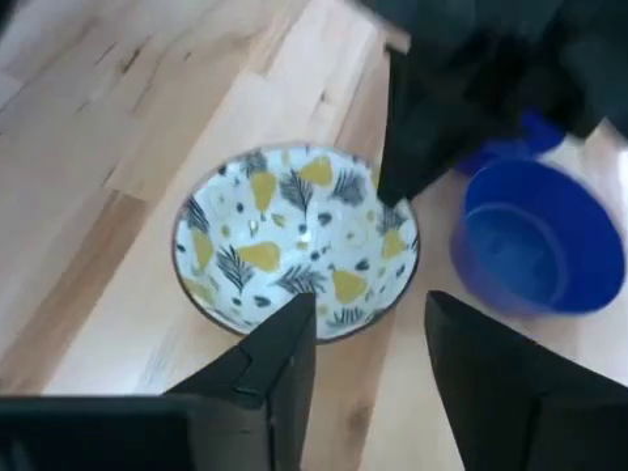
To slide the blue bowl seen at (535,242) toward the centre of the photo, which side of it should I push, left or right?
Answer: right
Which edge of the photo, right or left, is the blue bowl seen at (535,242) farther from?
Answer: left
